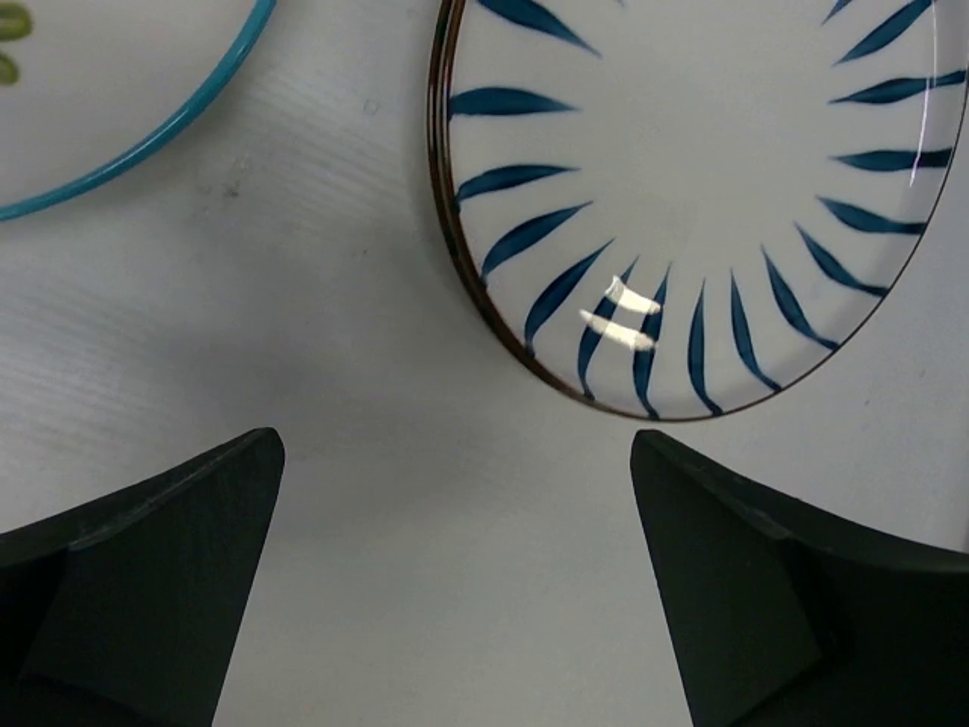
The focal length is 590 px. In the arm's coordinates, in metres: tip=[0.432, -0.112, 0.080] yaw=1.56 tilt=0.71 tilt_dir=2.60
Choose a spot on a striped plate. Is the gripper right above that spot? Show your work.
Striped plate: at (712, 182)
Spot straight below the gripper: (395, 380)
Error right in the image: about 0.112 m
Error up in the image: about 0.064 m
Image right, in the arm's axes = (cos(yaw), sin(yaw)) = (cos(1.56), sin(1.56)) = (0.011, 1.000)
Image up, in the arm's axes = (-sin(yaw), cos(yaw)) = (-1.000, 0.011)
Move = error right * image right + error up * image up = 0.112 * (0.011, 1.000) + 0.064 * (-1.000, 0.011) = (-0.063, 0.113) m
New position = tip + move = (0.432, -0.112) + (-0.063, 0.113) = (0.369, 0.001) m
Length of the move = sqrt((-0.063)^2 + 0.113^2) = 0.129 m
Lined up (within 0.02 m)? 0.129 >= 0.02, so no
